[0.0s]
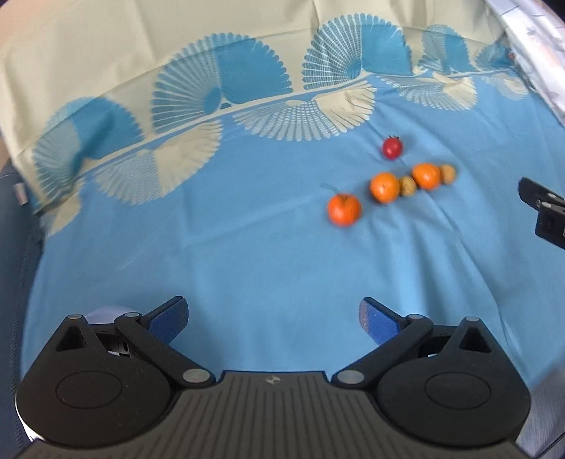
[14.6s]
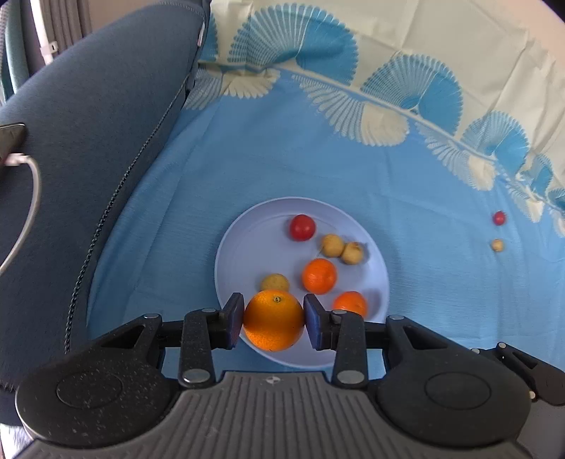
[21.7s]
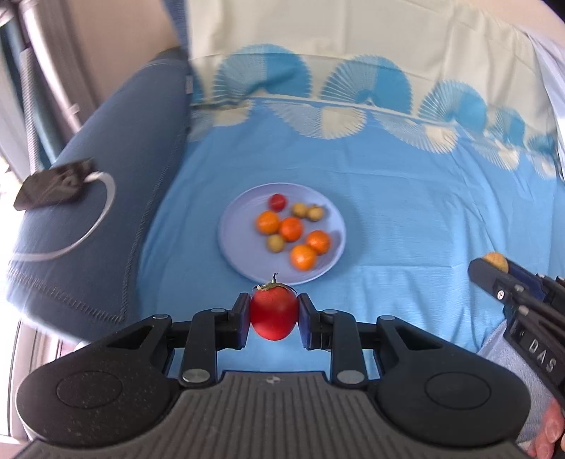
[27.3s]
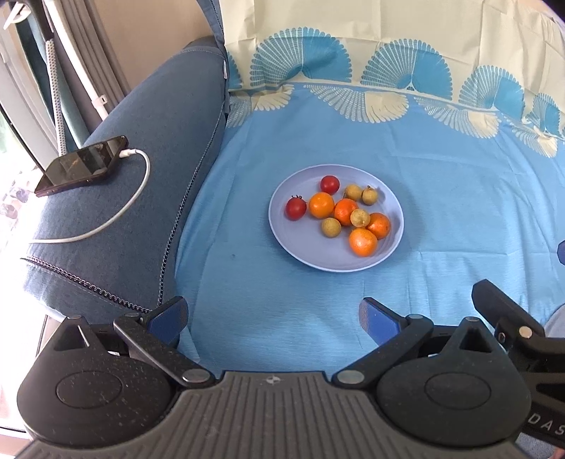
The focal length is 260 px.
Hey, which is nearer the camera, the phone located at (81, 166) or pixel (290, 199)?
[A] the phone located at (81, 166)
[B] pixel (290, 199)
A
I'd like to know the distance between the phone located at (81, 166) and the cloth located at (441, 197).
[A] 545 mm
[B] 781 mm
A
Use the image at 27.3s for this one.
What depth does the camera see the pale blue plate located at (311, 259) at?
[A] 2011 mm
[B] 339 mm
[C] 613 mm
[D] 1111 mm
B
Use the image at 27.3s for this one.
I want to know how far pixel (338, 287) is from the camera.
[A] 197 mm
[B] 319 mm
B
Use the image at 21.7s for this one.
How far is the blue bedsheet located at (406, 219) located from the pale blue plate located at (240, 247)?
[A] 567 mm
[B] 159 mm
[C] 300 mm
C
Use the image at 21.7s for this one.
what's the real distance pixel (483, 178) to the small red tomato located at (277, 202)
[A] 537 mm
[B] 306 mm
A
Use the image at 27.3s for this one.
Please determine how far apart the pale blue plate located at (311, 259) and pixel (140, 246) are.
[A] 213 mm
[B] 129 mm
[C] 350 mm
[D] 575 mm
A
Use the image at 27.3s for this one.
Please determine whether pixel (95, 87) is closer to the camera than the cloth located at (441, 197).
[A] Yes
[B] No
B
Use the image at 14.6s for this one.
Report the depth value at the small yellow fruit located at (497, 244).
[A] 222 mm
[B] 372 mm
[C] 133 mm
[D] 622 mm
B
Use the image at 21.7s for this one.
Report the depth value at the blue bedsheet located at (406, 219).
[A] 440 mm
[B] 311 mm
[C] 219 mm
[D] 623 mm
A
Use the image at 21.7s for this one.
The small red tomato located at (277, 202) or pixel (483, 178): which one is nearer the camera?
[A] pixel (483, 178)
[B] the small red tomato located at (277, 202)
B
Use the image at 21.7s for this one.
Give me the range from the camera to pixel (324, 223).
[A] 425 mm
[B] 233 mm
A
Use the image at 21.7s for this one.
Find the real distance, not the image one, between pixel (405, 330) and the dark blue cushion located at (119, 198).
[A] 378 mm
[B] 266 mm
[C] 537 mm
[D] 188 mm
A
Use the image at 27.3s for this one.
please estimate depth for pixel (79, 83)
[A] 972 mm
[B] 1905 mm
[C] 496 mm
C
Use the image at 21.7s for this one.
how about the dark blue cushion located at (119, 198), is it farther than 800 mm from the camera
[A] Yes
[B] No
B
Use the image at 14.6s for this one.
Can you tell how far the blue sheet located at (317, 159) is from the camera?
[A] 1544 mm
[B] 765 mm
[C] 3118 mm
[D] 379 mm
D
